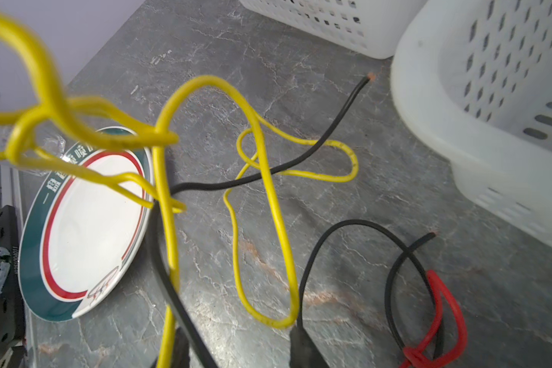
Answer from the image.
Q1. Which image direction, left or right, takes a centred tool away from the white basket located at (498, 61)?
A1. left

Q2. Of the left or right border of the picture, which does the white basket located at (498, 61) sit nearer to?
A2. right

